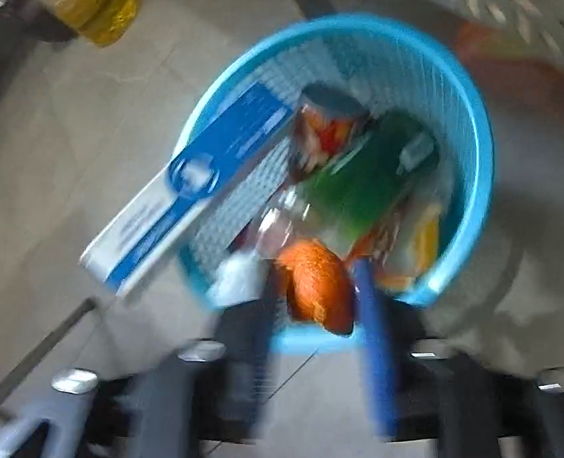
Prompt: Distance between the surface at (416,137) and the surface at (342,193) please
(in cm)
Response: 8.4 cm

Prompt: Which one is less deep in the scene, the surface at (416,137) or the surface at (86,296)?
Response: the surface at (416,137)

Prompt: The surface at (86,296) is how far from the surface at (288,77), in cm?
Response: 53.5 cm

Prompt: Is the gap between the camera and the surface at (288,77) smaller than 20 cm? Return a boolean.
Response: false

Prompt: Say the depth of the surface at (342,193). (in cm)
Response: 31.7 cm

